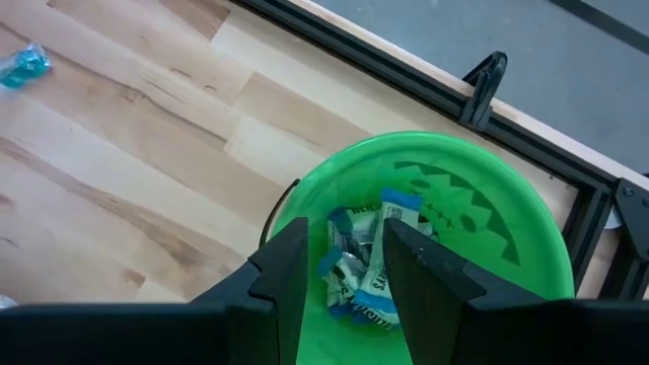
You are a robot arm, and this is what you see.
### Report the depth value at pixel (228, 286). Tell me briefly.
I'd say 64 mm.

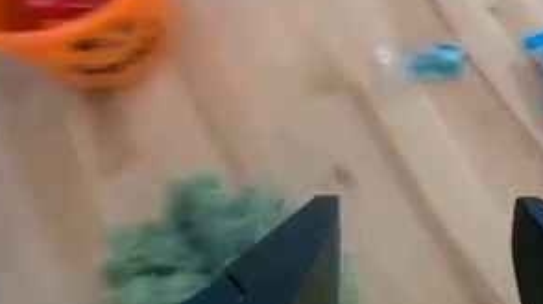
### Report the depth value at pixel (353, 15). Tell me briefly.
I'd say 503 mm.

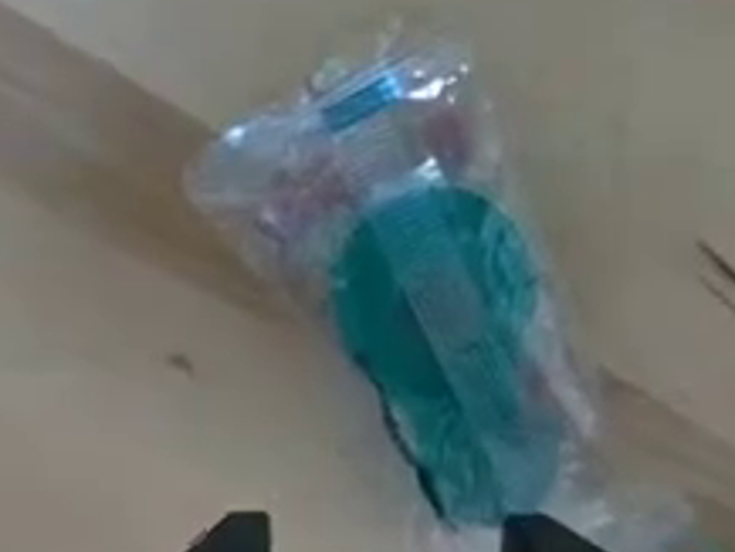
### Report the depth value at pixel (201, 62). Tell me briefly.
I'd say 138 mm.

